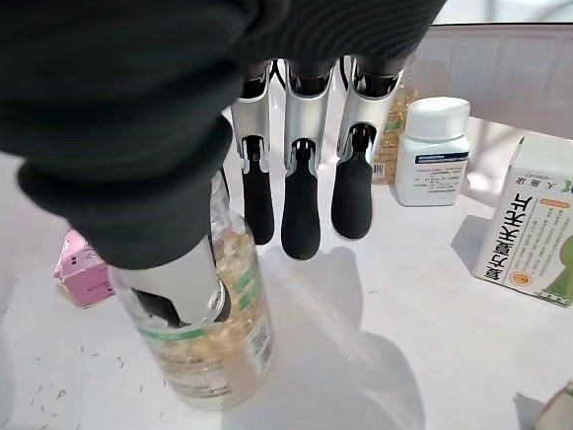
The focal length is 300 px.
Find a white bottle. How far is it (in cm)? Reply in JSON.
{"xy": [434, 153], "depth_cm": 20.3}
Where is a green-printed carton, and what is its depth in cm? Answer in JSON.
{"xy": [543, 236], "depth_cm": 13.5}
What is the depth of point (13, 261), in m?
0.230
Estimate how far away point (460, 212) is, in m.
0.212
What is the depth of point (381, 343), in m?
0.150
